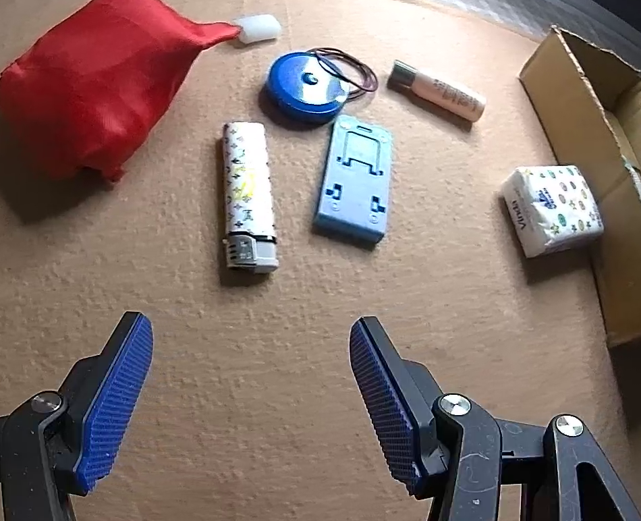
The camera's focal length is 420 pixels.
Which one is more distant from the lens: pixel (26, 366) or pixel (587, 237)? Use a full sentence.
Of the pair pixel (26, 366) and pixel (587, 237), the one farther out is pixel (587, 237).
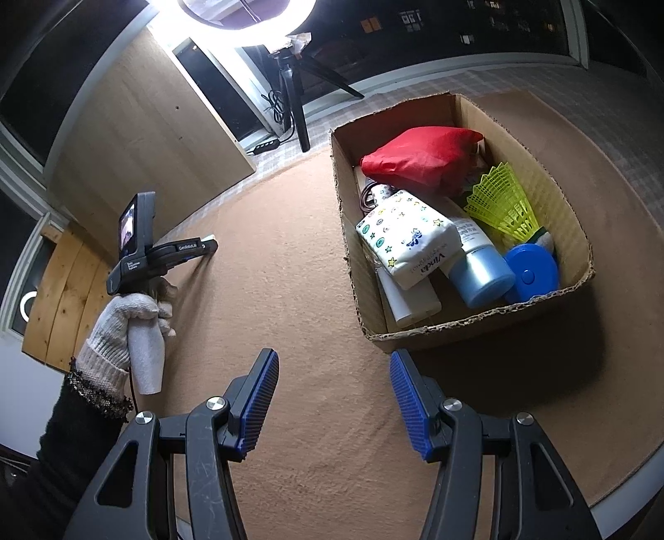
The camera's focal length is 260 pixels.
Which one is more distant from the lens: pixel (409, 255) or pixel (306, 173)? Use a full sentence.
Of the pair pixel (409, 255) and pixel (306, 173), the one farther out is pixel (306, 173).
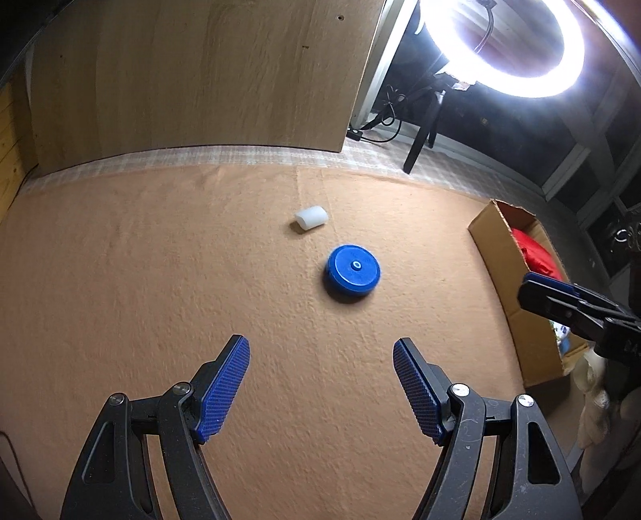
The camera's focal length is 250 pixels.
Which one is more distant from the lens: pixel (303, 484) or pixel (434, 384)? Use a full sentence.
Of the pair pixel (303, 484) and pixel (434, 384), the one farther out is pixel (303, 484).
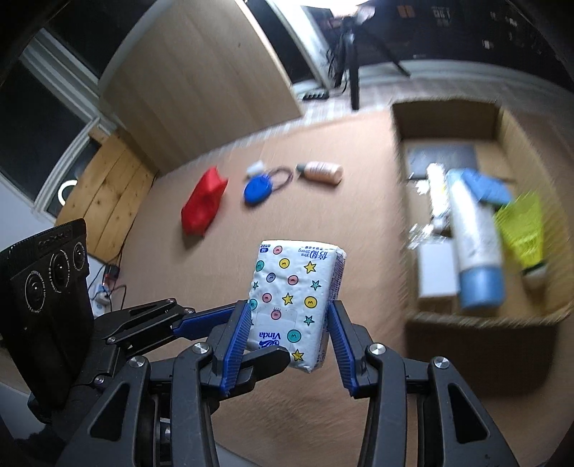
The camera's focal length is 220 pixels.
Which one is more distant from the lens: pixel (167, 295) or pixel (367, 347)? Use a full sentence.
Of the pair pixel (167, 295) and pixel (367, 347), the one farther out is pixel (167, 295).
